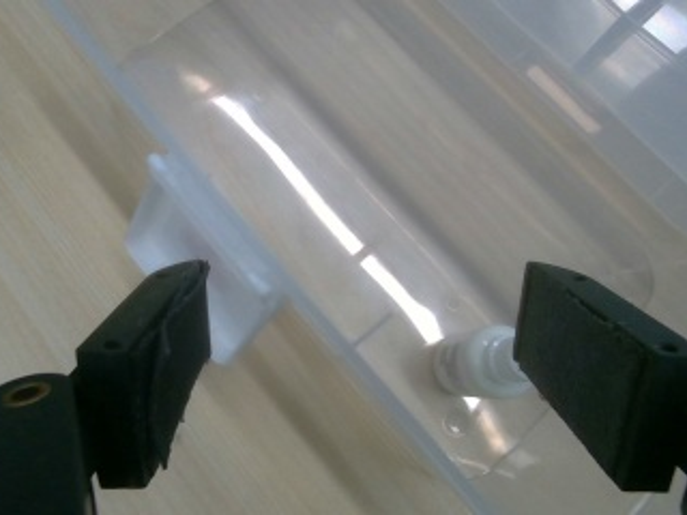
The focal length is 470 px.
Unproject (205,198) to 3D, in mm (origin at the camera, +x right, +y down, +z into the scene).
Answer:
(-46, -19, 151)

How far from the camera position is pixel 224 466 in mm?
220

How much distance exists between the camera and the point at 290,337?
0.238 m

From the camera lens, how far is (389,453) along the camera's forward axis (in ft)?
0.753

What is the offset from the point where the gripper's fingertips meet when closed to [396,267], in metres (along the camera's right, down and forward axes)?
(0.025, -0.001, 0.140)

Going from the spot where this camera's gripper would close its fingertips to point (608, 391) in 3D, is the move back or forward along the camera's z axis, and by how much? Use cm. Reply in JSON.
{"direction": "back", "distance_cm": 3.5}

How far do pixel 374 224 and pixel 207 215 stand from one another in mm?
124

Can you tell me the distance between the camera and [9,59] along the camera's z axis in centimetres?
26.3

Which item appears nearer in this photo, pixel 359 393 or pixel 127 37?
pixel 359 393

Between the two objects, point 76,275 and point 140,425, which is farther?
point 76,275

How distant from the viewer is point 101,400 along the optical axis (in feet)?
0.216

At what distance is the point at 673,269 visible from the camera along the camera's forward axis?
0.885 ft

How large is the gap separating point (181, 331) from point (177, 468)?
170 mm

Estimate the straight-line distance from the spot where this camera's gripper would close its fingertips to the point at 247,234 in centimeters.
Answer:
5.2

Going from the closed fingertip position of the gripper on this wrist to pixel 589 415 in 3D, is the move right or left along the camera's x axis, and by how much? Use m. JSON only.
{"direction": "right", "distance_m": 0.039}

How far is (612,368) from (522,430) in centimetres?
18.3

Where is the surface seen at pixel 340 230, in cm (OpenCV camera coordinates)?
(-0.2, -1.5, 25.5)

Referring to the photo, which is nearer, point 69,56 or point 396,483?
point 396,483

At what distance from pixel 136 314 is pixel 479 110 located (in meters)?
0.256

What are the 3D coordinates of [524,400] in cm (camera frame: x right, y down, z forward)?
(9.2, 7.3, 24.3)

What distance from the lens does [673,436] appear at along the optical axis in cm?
7.2

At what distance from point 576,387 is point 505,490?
0.576ft

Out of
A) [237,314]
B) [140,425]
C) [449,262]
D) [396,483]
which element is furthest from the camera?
[449,262]

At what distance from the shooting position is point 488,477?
0.232m

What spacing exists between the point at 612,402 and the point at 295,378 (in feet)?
0.575

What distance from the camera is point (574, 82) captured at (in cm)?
29.4

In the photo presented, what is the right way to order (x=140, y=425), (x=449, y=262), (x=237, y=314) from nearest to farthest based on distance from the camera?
(x=140, y=425) → (x=237, y=314) → (x=449, y=262)
